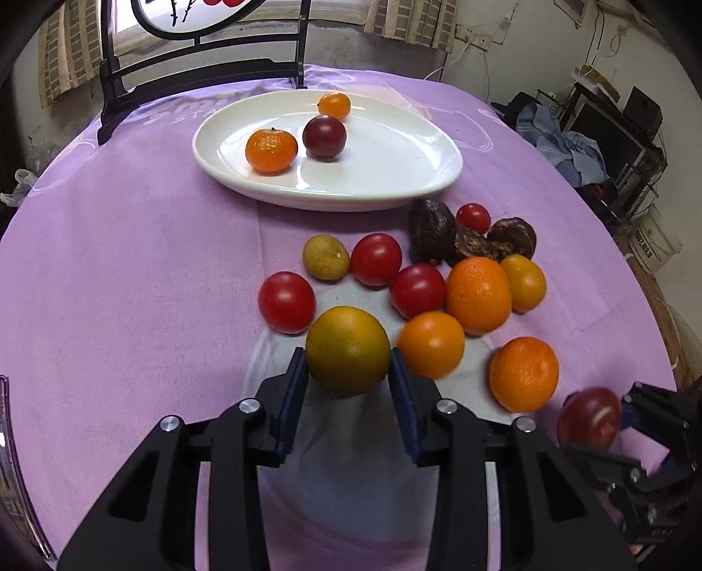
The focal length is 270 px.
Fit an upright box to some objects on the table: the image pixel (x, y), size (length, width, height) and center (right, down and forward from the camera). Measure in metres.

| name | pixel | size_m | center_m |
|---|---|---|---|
| red cherry tomato | [375, 259] | [0.026, 0.026, 0.025] | [0.013, -0.012, 0.157] |

